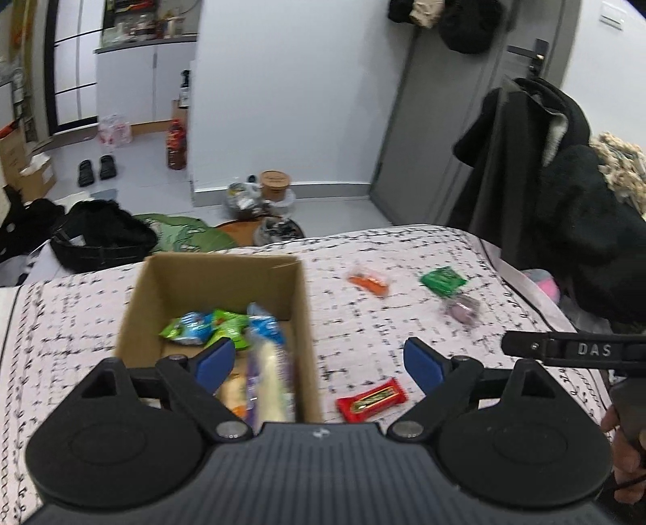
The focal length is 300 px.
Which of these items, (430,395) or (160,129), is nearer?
(430,395)

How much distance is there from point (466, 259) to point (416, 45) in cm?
119.3

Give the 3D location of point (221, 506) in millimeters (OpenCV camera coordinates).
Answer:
(-17, 40, 37)

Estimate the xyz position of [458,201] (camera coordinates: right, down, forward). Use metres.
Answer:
(0.358, -0.178, 0.708)

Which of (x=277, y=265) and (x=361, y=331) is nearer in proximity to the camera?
(x=277, y=265)

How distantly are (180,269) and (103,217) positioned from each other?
83.2 cm

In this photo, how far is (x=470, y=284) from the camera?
17.15 inches

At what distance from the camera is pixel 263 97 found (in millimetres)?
1089

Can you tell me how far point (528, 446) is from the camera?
44mm

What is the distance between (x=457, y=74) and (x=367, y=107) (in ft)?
1.561

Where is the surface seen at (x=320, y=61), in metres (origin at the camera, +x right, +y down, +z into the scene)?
(0.002, -0.875, 1.041)

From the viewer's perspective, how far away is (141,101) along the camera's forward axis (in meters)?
1.709

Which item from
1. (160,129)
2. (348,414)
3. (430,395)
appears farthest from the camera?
(160,129)

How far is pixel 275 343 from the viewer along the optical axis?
0.264 meters

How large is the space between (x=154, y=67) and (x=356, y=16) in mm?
1569

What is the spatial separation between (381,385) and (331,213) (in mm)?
1202

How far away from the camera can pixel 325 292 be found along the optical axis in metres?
0.386

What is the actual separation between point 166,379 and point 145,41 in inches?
96.52

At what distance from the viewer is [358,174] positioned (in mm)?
1525

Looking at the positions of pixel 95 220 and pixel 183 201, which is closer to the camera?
pixel 95 220

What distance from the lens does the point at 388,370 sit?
1.031 ft

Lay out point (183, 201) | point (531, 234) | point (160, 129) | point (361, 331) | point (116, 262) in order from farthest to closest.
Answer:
point (160, 129)
point (183, 201)
point (116, 262)
point (531, 234)
point (361, 331)

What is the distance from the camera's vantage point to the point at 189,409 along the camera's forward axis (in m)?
0.065
